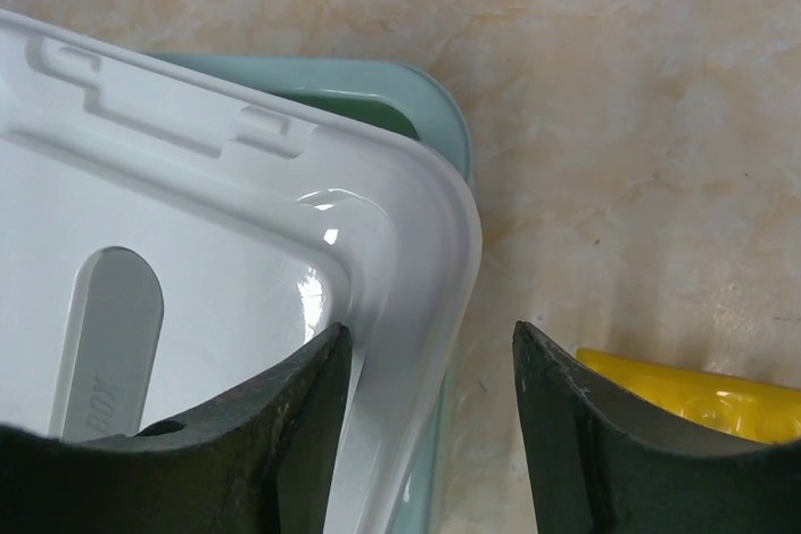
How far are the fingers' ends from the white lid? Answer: 0.055 m
